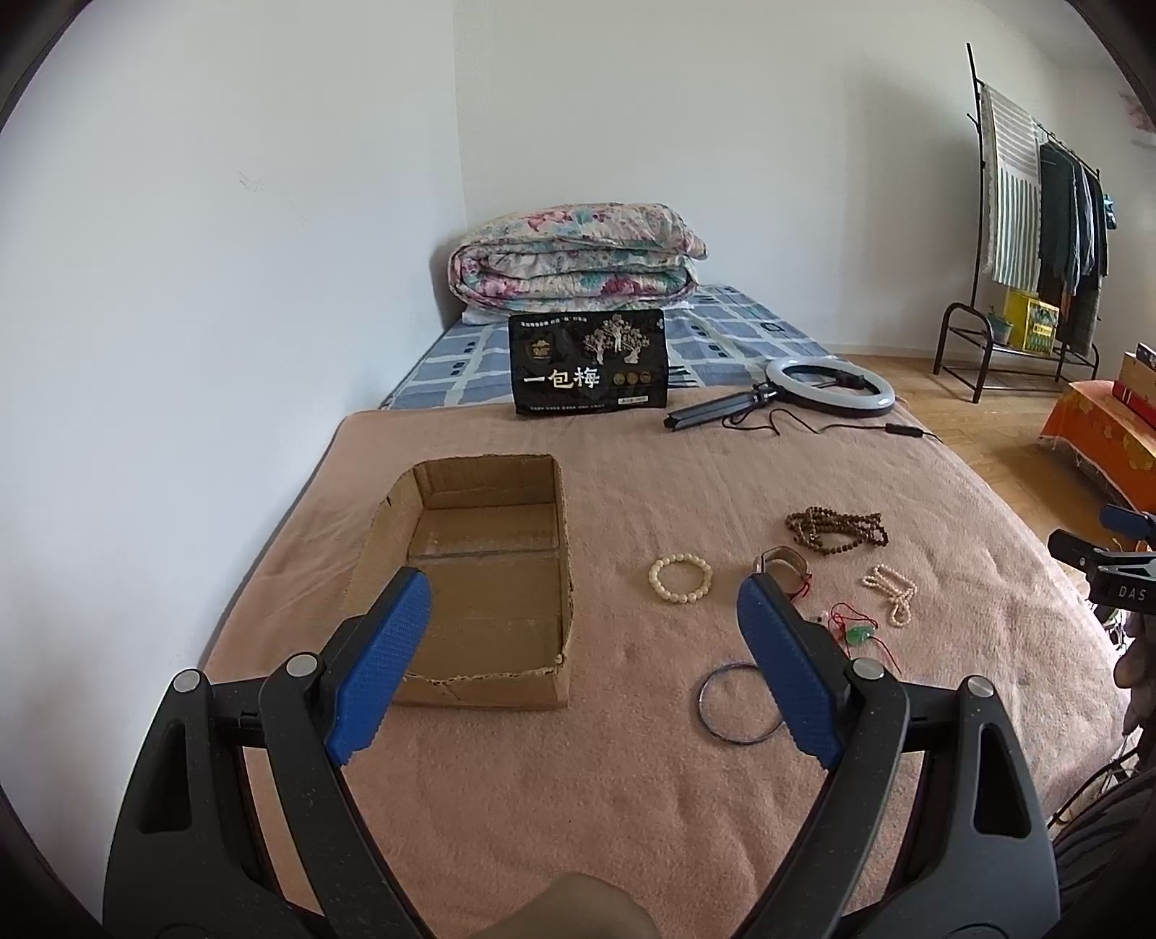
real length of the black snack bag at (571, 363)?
Probably 232 millimetres.

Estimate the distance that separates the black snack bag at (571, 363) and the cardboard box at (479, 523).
293 millimetres

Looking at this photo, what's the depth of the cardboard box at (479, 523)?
I'd say 460 millimetres.

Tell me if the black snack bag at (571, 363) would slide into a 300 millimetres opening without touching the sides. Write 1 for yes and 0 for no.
1

